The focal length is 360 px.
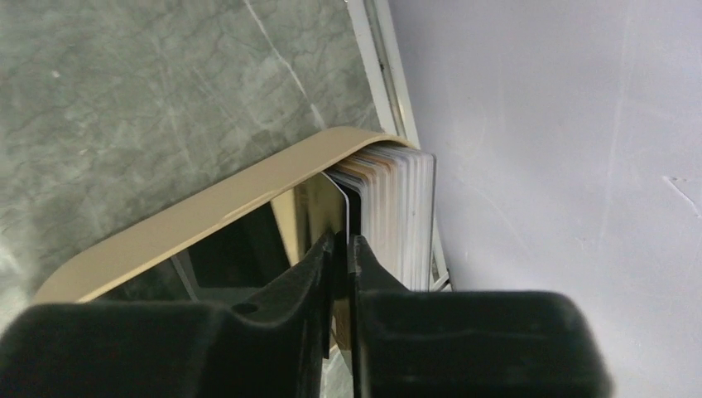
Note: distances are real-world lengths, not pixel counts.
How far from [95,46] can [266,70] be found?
0.216 ft

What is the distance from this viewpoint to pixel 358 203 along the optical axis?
6.20 inches

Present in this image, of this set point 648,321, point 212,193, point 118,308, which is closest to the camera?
point 118,308

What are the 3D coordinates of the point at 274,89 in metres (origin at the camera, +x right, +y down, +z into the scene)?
(-0.041, -0.052, 0.175)

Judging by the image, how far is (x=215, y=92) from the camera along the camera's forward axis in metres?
0.158

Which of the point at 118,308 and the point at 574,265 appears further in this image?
the point at 574,265

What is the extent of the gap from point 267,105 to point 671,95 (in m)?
0.180

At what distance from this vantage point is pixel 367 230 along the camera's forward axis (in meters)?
0.162

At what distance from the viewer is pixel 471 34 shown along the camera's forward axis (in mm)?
208

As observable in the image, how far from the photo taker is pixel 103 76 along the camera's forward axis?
0.435 ft

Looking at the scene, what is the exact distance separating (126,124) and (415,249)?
0.142 meters

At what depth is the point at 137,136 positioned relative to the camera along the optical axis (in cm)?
14.5

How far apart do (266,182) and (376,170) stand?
0.159 ft

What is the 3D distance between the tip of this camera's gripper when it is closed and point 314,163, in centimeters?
3.9

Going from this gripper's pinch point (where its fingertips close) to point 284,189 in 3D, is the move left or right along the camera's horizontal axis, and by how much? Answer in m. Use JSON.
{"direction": "left", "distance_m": 0.025}

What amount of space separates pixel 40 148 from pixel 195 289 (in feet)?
0.289

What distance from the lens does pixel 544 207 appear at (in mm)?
243

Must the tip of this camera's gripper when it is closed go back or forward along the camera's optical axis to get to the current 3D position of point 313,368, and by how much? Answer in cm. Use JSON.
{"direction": "back", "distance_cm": 6.3}

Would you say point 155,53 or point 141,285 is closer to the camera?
point 155,53

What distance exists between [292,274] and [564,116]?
6.82 inches

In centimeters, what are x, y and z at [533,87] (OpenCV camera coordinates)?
(9.8, -6.1, 19.9)

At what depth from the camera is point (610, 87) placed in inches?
6.65

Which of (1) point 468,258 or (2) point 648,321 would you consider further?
(1) point 468,258

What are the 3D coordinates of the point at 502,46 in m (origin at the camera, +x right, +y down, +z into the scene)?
(0.080, -0.083, 0.199)

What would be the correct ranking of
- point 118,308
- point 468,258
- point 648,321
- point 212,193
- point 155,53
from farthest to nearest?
1. point 468,258
2. point 648,321
3. point 212,193
4. point 155,53
5. point 118,308

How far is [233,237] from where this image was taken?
0.183m

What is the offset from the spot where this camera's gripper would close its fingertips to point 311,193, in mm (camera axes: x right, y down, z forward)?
(-17, -20, 30)
